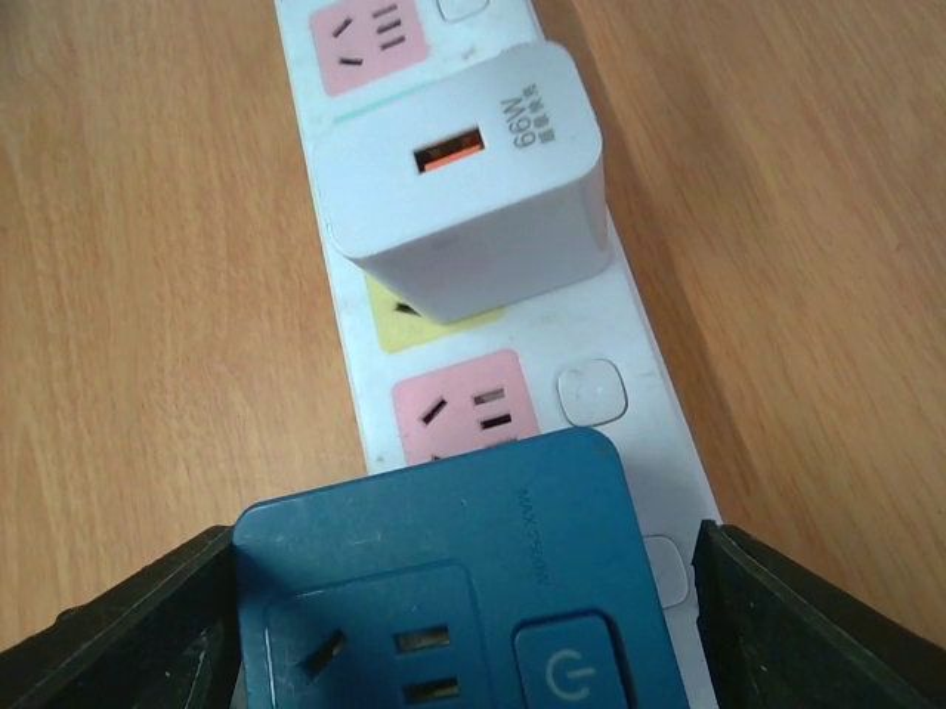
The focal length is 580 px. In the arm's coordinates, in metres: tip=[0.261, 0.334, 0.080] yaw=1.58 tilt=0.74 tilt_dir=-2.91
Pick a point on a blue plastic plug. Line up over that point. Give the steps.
Blue plastic plug: pixel (481, 579)
Spot straight below the gripper: (472, 556)
Offset right in the picture: about 0.004 m
Offset up in the picture: about -0.001 m
Picture right, in the arm's axes = (cos(yaw), sin(yaw)) = (cos(1.58), sin(1.58)) = (-0.009, 1.000)
Picture up, in the arm's axes = (-sin(yaw), cos(yaw)) = (-1.000, -0.009)
Move = offset right * picture right + offset up * picture up = 0.004 * (-0.009, 1.000) + (-0.001) * (-1.000, -0.009) = (0.001, 0.004) m
Target = tip + move = (0.261, 0.334) + (0.001, 0.004) = (0.262, 0.338) m
Distance to move = sqrt(0.001^2 + 0.004^2) = 0.004 m
Lined up to begin with (within 0.02 m)? 0.004 < 0.02, so yes
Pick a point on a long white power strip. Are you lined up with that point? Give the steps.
Long white power strip: pixel (569, 355)
Spot straight below the gripper: (472, 556)
Offset right in the picture: about 0.015 m
Offset up in the picture: about 0.044 m
Picture right, in the arm's axes = (cos(yaw), sin(yaw)) = (cos(1.58), sin(1.58)) = (-0.009, 1.000)
Picture up, in the arm's axes = (-sin(yaw), cos(yaw)) = (-1.000, -0.009)
Move = offset right * picture right + offset up * picture up = 0.015 * (-0.009, 1.000) + 0.044 * (-1.000, -0.009) = (-0.044, 0.015) m
Target = tip + move = (0.261, 0.334) + (-0.044, 0.015) = (0.217, 0.349) m
Distance to move = sqrt((-0.044)^2 + 0.015^2) = 0.046 m
Lined up (within 0.02 m)? 0.046 >= 0.02, so no
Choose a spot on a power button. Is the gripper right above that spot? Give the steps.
Power button: pixel (566, 656)
Spot straight below the gripper: (472, 556)
Offset right in the picture: about 0.016 m
Offset up in the picture: about -0.010 m
Picture right, in the arm's axes = (cos(yaw), sin(yaw)) = (cos(1.58), sin(1.58)) = (-0.009, 1.000)
Picture up, in the arm's axes = (-sin(yaw), cos(yaw)) = (-1.000, -0.009)
Move = offset right * picture right + offset up * picture up = 0.016 * (-0.009, 1.000) + (-0.010) * (-1.000, -0.009) = (0.010, 0.016) m
Target = tip + move = (0.261, 0.334) + (0.010, 0.016) = (0.271, 0.350) m
Distance to move = sqrt(0.010^2 + 0.016^2) = 0.019 m
Lined up (within 0.02 m)? 0.019 < 0.02, so yes
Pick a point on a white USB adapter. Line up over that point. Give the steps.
White USB adapter: pixel (461, 191)
Spot straight below the gripper: (472, 556)
Offset right in the picture: about 0.000 m
Offset up in the picture: about 0.060 m
Picture right, in the arm's axes = (cos(yaw), sin(yaw)) = (cos(1.58), sin(1.58)) = (-0.009, 1.000)
Picture up, in the arm's axes = (-sin(yaw), cos(yaw)) = (-1.000, -0.009)
Move = offset right * picture right + offset up * picture up = 0.000 * (-0.009, 1.000) + 0.060 * (-1.000, -0.009) = (-0.060, -0.001) m
Target = tip + move = (0.261, 0.334) + (-0.060, -0.001) = (0.201, 0.333) m
Distance to move = sqrt((-0.060)^2 + (-0.001)^2) = 0.060 m
Lined up to begin with (within 0.02 m)? 0.060 >= 0.02, so no
